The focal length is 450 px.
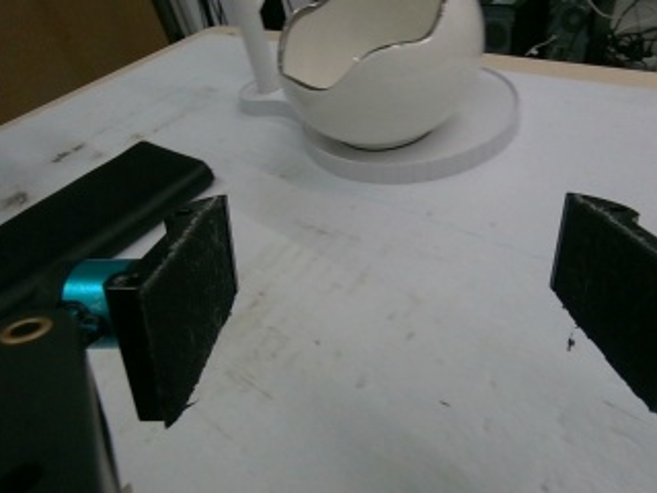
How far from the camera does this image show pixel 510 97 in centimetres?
32.3

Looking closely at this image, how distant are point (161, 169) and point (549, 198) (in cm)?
26.7

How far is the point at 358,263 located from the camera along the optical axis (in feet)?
0.814

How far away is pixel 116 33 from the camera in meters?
1.582

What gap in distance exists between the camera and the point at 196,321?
86mm

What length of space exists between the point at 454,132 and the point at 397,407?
0.642 ft

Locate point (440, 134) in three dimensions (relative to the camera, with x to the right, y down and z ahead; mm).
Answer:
(77, -77, 303)

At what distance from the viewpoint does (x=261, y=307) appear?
0.240 m

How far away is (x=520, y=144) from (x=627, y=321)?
0.244 meters

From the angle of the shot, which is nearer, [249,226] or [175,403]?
[175,403]

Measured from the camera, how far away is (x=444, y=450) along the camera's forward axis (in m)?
0.166

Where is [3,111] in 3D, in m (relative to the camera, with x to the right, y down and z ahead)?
(-1.099, -0.456, 1.579)

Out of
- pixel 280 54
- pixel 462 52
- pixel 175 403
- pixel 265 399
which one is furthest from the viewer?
pixel 280 54

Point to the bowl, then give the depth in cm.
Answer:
(382, 70), 23.8 cm

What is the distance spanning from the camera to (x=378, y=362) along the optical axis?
200 mm

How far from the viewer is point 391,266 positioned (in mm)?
242

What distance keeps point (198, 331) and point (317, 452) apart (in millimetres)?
113

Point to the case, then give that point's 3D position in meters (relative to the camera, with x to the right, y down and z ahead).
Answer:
[48,237], at (-0.181, -0.006, 0.301)

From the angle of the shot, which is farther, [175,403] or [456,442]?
[456,442]
